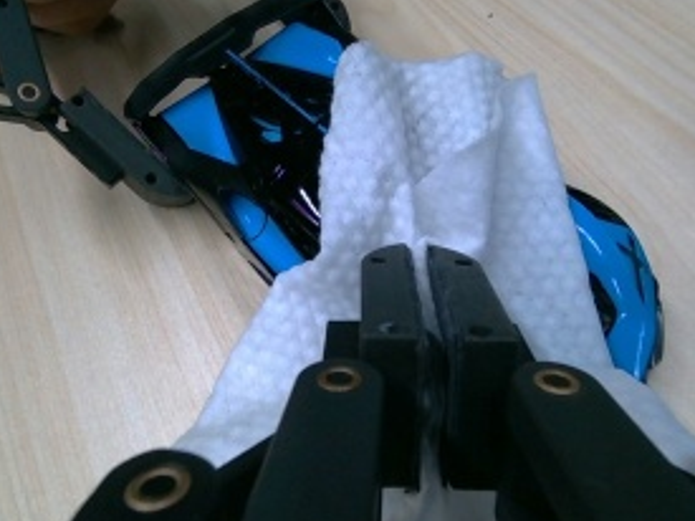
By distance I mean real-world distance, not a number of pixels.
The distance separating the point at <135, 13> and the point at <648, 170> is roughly 21.2 cm.
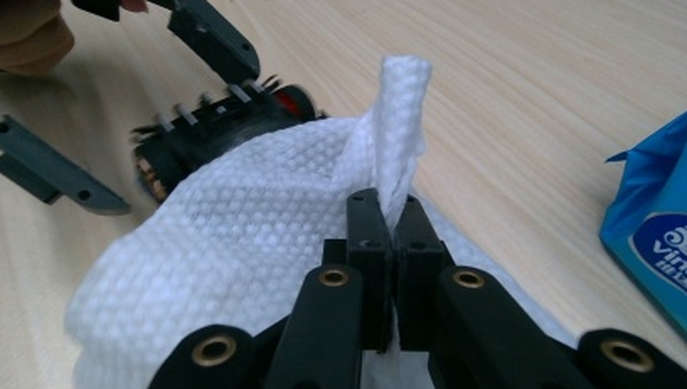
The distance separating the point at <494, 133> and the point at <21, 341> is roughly 21.4 cm.
